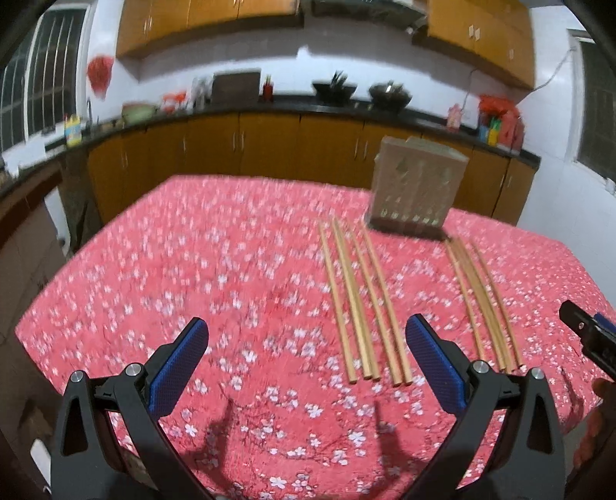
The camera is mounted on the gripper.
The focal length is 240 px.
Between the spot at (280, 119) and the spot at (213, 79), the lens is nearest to the spot at (280, 119).
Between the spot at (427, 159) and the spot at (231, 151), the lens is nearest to the spot at (427, 159).
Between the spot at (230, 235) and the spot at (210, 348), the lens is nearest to the spot at (210, 348).
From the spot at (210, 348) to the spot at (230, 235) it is 18 cm.
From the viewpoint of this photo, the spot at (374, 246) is 32 cm away.
